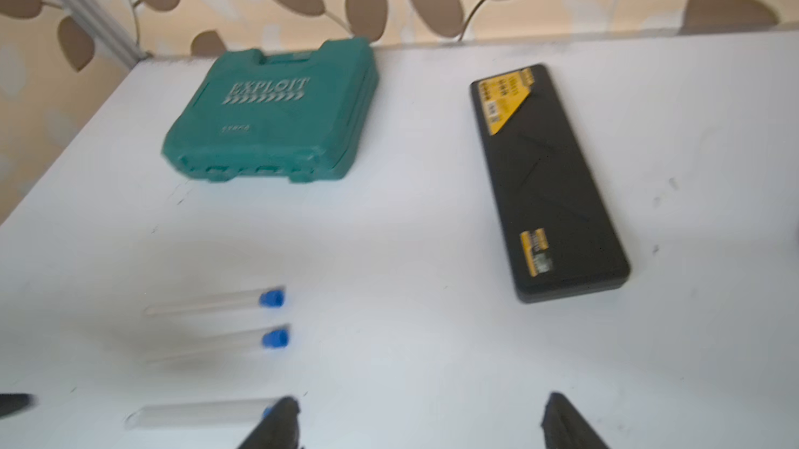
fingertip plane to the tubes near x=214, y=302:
0.238 m
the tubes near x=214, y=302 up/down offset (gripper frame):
0.163 m down
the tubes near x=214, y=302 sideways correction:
0.214 m left
